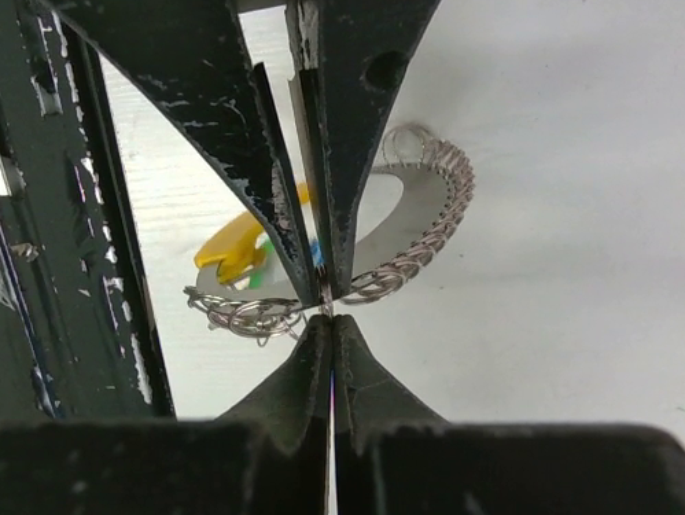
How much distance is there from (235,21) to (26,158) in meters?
0.248

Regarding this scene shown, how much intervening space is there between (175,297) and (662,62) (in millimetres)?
270

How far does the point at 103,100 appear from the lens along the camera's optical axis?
0.853 feet

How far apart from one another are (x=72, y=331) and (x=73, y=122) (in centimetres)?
11.7

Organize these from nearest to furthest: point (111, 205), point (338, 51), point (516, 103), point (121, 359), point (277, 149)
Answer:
point (338, 51) → point (277, 149) → point (516, 103) → point (111, 205) → point (121, 359)

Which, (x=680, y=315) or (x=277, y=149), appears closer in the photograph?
(x=277, y=149)

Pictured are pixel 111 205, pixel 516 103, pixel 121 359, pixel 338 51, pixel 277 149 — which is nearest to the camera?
pixel 338 51

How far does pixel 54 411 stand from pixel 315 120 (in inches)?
11.62

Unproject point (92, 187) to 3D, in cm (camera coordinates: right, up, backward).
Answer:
(-12.9, 3.6, -27.4)

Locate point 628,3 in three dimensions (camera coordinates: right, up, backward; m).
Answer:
(0.128, 0.114, -0.239)

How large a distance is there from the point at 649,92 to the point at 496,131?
0.073m

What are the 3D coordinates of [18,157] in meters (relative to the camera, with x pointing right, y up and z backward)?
(-0.164, 0.051, -0.269)

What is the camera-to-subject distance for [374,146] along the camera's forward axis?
0.345 feet

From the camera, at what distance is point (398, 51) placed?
85 mm

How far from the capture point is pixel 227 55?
0.076 metres

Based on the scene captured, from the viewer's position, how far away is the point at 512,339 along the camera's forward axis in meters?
0.299

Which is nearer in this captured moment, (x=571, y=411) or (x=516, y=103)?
(x=516, y=103)

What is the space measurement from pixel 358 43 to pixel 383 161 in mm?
188

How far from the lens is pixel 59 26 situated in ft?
0.812

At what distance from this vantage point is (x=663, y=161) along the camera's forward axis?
263mm

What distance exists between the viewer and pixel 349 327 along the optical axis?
0.429 feet

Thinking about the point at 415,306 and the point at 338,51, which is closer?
the point at 338,51

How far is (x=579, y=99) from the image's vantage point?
0.254 m
